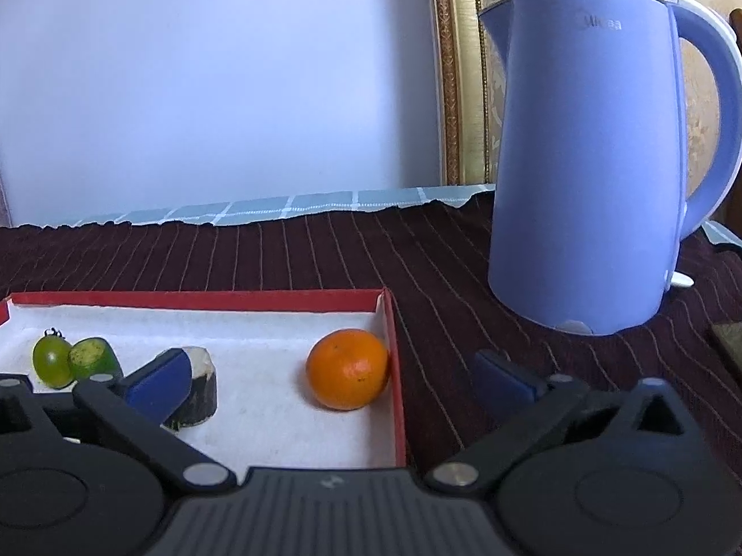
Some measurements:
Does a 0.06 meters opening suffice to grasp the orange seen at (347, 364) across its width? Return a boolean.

True

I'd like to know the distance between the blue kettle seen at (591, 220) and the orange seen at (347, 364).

I'd say 0.17 meters.

